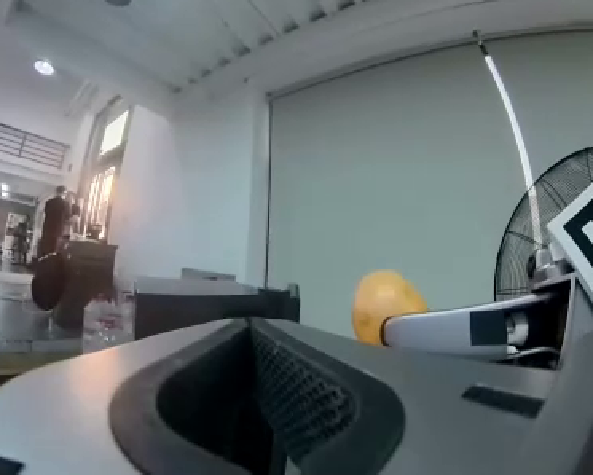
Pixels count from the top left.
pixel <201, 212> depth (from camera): 2.093 m.
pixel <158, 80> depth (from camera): 2.160 m.
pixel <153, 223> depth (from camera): 2.446 m.
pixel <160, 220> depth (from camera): 2.390 m.
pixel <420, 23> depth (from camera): 1.383 m.
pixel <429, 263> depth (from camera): 1.533 m.
